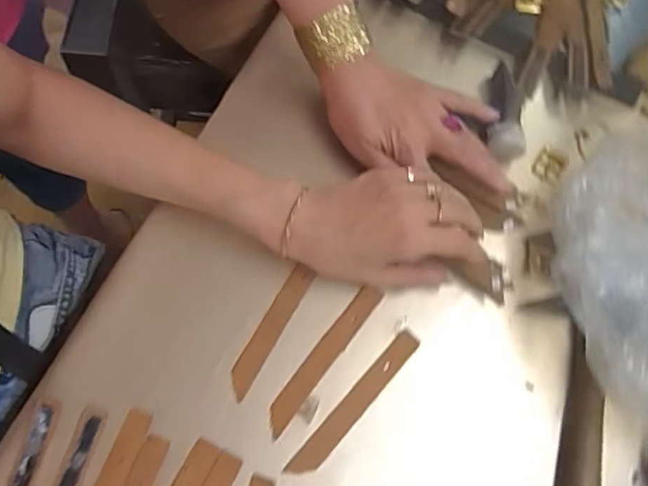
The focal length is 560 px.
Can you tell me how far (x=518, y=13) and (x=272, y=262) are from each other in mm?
314

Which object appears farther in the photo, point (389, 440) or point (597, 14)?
point (597, 14)

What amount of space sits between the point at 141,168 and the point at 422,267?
20.7cm

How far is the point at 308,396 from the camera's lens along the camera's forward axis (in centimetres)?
39.8

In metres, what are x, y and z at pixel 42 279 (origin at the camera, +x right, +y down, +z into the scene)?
(-0.240, 0.030, 0.481)

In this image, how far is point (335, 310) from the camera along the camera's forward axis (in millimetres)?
416

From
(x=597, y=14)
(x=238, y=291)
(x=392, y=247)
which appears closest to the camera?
(x=392, y=247)

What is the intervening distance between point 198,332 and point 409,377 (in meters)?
0.153

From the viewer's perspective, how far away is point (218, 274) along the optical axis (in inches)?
16.27

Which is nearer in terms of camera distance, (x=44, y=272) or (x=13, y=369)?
(x=13, y=369)

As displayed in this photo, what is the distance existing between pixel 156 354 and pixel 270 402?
86 mm

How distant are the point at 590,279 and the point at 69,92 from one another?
0.365 metres

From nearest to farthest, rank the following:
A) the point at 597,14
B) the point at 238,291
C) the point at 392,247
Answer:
1. the point at 392,247
2. the point at 238,291
3. the point at 597,14

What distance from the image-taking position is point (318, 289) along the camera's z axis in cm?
41.8

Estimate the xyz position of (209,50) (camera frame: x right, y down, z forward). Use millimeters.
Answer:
(-140, -234, 666)

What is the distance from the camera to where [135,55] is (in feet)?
2.329

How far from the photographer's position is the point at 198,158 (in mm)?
380

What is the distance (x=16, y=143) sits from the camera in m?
0.370

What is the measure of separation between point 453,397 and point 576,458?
0.298 ft

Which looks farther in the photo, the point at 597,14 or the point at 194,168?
the point at 597,14

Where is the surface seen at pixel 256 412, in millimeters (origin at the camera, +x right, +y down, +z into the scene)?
(-46, 114, 391)

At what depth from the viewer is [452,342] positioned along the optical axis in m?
0.419

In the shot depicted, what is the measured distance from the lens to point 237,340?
0.405 m
